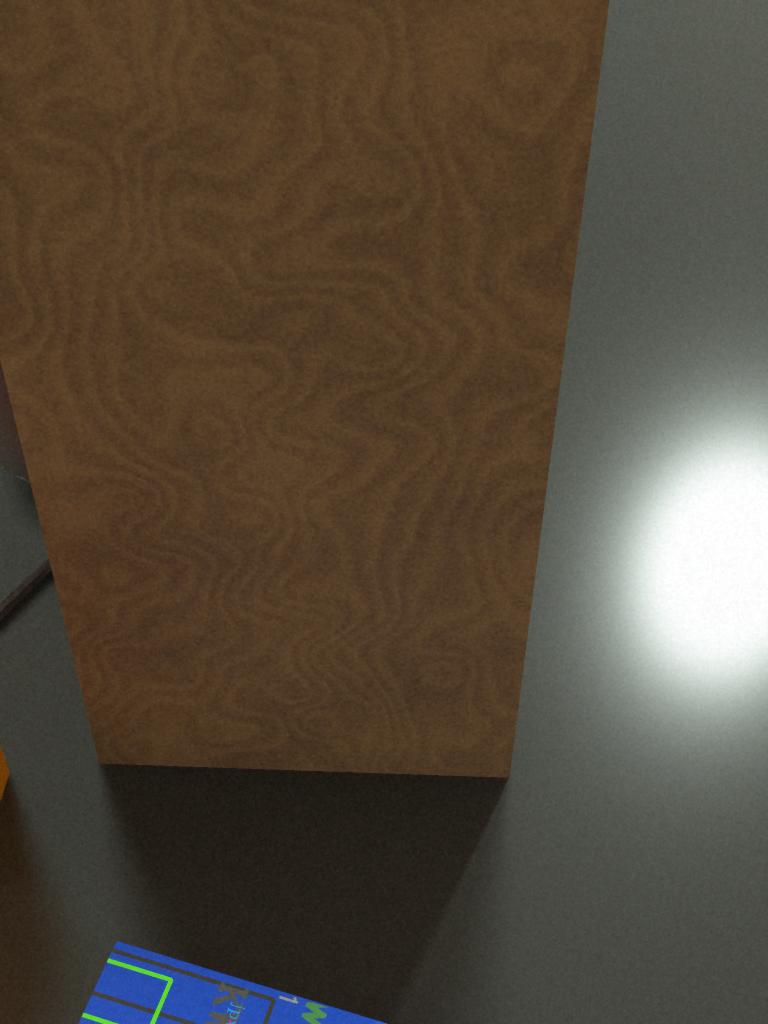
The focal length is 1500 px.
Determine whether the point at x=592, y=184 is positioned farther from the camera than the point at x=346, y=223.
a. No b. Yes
b

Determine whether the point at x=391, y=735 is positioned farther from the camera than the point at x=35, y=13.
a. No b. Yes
b

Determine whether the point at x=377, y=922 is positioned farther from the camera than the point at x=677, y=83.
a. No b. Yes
a

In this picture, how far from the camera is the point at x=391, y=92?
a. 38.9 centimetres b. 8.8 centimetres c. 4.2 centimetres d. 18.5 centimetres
a

